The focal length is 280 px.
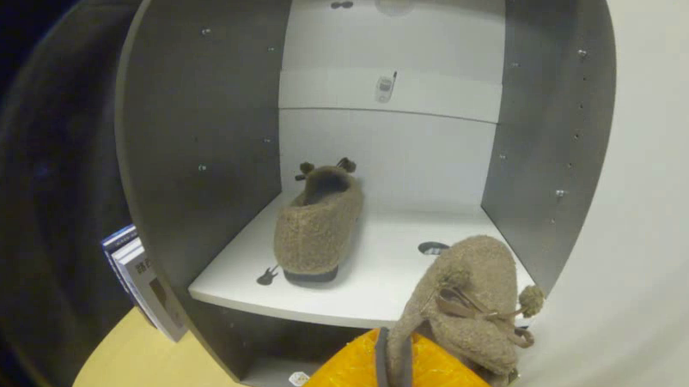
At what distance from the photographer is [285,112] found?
43.7 cm

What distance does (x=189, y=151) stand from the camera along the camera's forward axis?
238mm

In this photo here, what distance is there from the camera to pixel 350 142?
438mm

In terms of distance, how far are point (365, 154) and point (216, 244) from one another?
26.7 centimetres

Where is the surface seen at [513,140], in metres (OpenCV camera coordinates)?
(0.218, -0.088, 0.320)

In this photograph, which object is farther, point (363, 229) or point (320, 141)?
point (320, 141)

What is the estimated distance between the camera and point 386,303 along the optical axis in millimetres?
207

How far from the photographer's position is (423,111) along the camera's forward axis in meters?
0.398

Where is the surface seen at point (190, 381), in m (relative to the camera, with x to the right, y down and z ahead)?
(-0.333, 0.393, 0.366)

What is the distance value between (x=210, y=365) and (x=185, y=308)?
0.340m

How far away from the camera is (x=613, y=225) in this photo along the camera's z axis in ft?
0.376

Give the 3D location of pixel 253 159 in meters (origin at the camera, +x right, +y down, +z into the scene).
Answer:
(-0.126, -0.055, 0.373)

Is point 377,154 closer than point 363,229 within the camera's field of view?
No

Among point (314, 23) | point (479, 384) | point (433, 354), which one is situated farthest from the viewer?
point (314, 23)

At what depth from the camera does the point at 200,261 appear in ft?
0.842

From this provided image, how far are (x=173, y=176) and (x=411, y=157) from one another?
334 millimetres

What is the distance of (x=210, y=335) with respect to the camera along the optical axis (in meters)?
0.254

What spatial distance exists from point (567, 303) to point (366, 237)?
0.225 metres

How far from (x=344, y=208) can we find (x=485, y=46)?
35.7cm

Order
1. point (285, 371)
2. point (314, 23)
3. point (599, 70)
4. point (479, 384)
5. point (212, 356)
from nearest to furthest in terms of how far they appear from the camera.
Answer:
point (479, 384) → point (599, 70) → point (212, 356) → point (285, 371) → point (314, 23)

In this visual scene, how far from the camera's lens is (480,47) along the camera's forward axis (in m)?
0.341

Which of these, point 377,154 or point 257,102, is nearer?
point 257,102

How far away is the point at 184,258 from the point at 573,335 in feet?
1.108
